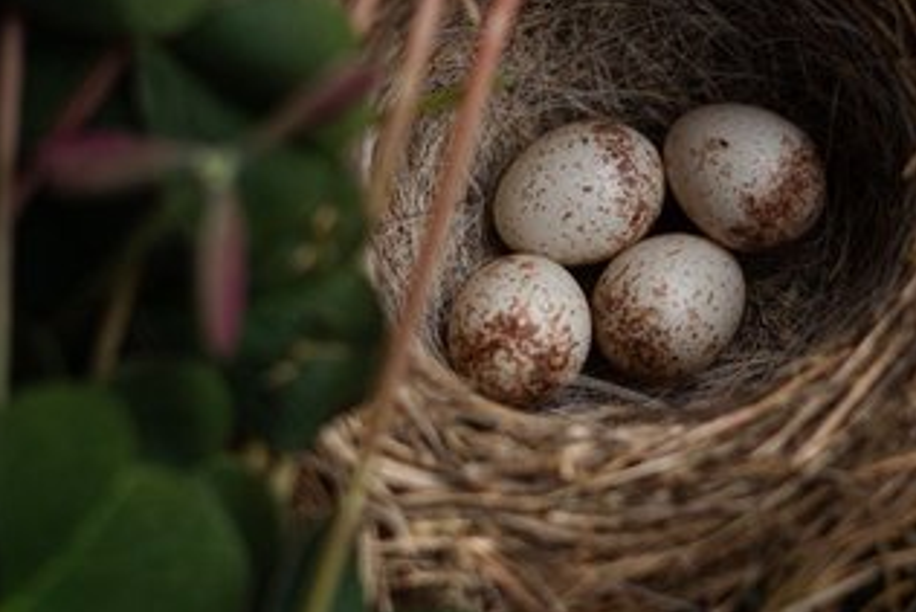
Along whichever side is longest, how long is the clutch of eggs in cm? 4.8cm
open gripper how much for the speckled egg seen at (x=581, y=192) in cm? 1.6cm
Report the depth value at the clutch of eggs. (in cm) 26.6cm
